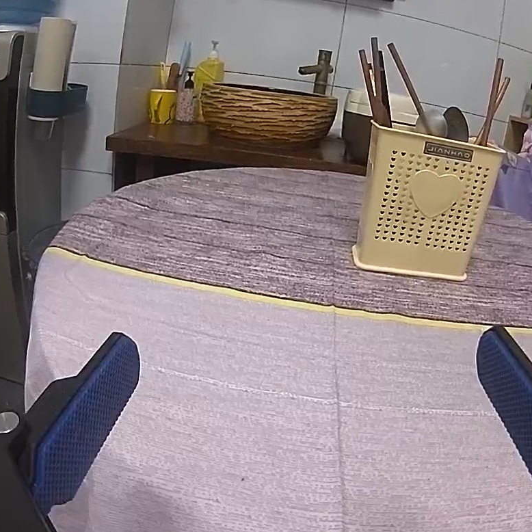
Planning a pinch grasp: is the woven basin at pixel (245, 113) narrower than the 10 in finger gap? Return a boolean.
True
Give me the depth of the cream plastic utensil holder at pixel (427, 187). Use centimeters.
41.6 cm
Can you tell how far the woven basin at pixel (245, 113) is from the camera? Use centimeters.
99.9 cm
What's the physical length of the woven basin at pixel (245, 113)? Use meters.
0.340 m
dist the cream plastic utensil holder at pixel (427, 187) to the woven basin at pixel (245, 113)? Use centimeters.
68.1 cm
